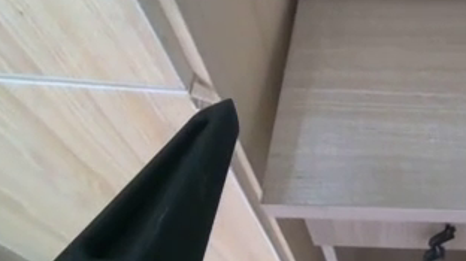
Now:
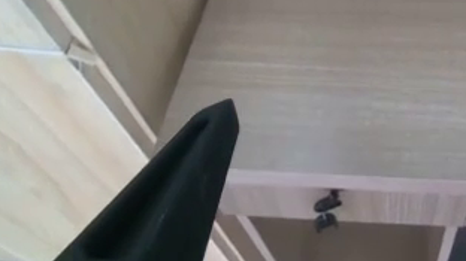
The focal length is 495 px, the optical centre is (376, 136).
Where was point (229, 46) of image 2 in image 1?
[326, 73]
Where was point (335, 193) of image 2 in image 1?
[451, 227]
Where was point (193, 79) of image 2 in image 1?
[294, 109]
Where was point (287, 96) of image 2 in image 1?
[396, 126]
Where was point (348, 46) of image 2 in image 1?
[450, 71]
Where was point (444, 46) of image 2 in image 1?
out of view
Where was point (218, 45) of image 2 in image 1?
[314, 71]
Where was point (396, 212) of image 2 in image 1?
out of view
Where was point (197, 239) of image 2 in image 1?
on the gripper
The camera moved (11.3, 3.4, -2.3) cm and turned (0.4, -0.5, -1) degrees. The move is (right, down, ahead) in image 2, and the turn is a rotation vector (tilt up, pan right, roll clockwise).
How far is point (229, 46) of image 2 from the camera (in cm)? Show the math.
Match in image 1: (326, 73)
Lens distortion: small
Corrected for the turn = (326, 73) rotated by (-0.4, 0.5, 1) degrees = (331, 76)
Parallax in x = 331 - 229 = 102 px
Pixels from centre = 331 - 376 = -45 px
Depth = (focal length × move right - pixels from centre × move ahead) / parallax = (495 × 11.3 - (-45) × (-2.3)) / 102 = (5593.5 - 103.5) / 102 = 5490 / 102 = 53.8 cm
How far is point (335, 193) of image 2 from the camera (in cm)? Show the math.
Match in image 1: (451, 227)
Lens distortion: small
Corrected for the turn = (451, 227) rotated by (-0.4, 0.5, 1) degrees = (454, 232)
Parallax in x = 454 - 335 = 119 px
Pixels from centre = 454 - 376 = 78 px
Depth = (focal length × move right - pixels from centre × move ahead) / parallax = (495 × 11.3 - 78 × (-2.3)) / 119 = (5593.5 - (-179.4)) / 119 = 5772.9 / 119 = 48.5 cm
